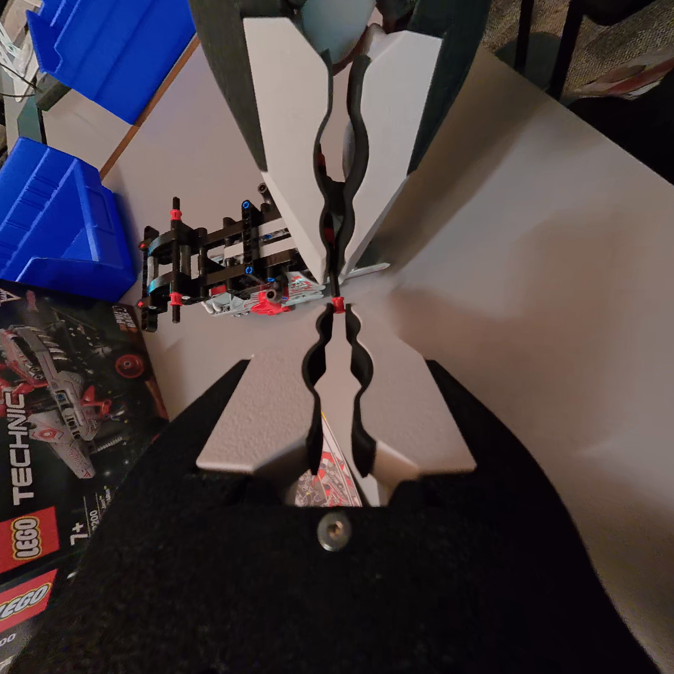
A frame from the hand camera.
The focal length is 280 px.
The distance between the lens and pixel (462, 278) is 19.9cm.
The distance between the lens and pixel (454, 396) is 8.3cm.
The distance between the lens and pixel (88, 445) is 24.3cm.
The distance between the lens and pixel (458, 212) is 20.5cm.
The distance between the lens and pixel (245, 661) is 3.7cm.
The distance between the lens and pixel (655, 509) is 14.2cm.
